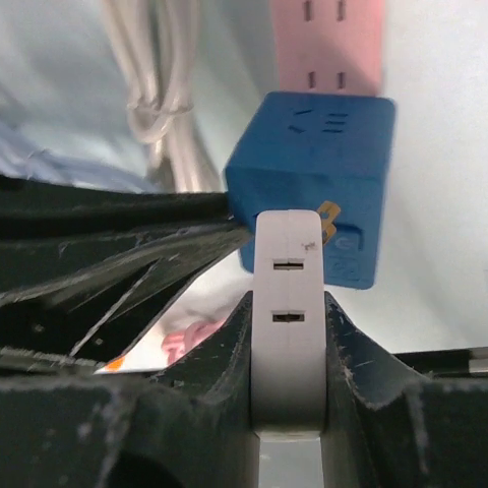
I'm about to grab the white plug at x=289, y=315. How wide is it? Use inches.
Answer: The white plug at x=289, y=315: about 0.6 in.
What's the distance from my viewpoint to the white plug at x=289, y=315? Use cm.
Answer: About 10.0 cm.
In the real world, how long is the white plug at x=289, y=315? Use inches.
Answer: Roughly 2.2 in.
